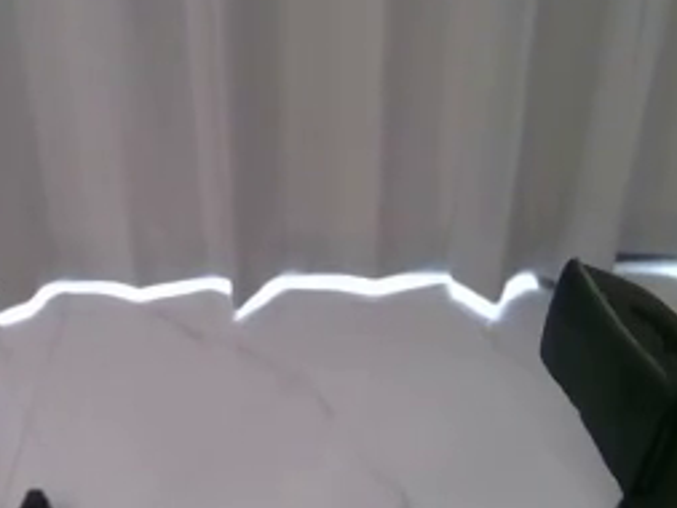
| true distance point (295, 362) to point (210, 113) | 0.41 m |
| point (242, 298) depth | 1.48 m |
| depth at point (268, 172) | 1.43 m |
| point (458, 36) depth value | 1.37 m |
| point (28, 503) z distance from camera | 1.01 m |
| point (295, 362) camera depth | 1.36 m |
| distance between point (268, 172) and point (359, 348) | 0.32 m |
